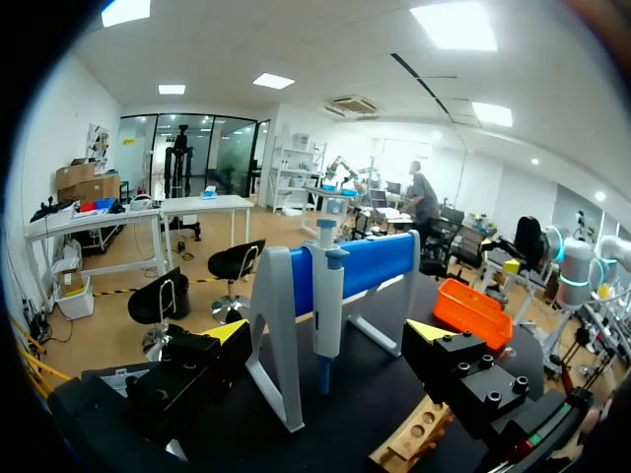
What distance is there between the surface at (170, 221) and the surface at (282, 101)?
3.48 metres.
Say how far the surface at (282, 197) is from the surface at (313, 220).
0.91 metres.
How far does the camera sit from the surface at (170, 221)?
2.36 metres.
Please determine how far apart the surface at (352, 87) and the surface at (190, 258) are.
3.45 metres.
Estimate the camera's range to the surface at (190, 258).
2.05 metres.
